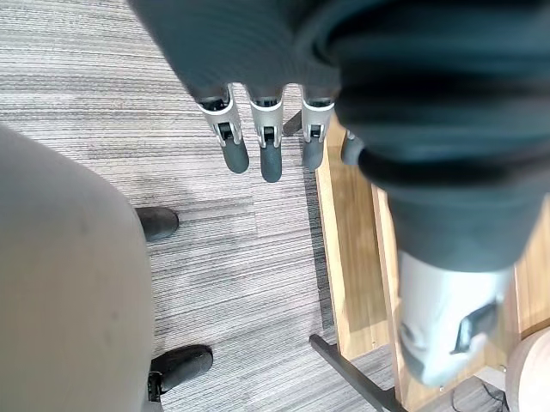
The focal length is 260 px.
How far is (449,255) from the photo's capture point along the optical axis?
0.061 meters

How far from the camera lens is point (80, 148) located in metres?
0.465

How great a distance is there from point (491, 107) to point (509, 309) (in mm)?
325

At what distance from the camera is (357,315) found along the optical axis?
1.905 ft

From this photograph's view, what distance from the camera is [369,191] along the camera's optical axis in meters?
0.587

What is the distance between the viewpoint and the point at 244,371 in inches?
23.28

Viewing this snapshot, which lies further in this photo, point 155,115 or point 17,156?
point 155,115

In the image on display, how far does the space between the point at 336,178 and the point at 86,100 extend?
493mm

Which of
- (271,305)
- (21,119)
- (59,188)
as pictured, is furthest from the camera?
(271,305)

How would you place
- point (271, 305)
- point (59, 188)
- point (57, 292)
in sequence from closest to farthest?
point (57, 292) < point (59, 188) < point (271, 305)

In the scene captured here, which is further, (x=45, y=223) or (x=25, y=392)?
(x=45, y=223)

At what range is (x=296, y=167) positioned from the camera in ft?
2.098

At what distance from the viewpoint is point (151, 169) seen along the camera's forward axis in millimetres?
511

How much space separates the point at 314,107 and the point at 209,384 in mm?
624

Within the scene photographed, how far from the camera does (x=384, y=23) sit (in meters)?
0.044

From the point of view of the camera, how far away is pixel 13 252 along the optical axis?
0.293 ft

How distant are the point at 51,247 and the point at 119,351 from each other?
0.195 ft

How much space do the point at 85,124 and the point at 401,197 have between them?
57.7 centimetres

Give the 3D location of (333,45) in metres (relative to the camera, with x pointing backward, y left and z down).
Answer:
(-0.053, -0.010, -0.034)

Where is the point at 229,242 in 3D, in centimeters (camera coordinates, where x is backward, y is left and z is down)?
(-57.4, 11.8, 6.4)

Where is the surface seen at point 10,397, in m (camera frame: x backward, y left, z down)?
(-0.076, 0.082, 0.055)

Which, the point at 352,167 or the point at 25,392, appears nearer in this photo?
the point at 25,392

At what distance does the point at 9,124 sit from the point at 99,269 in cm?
49.8
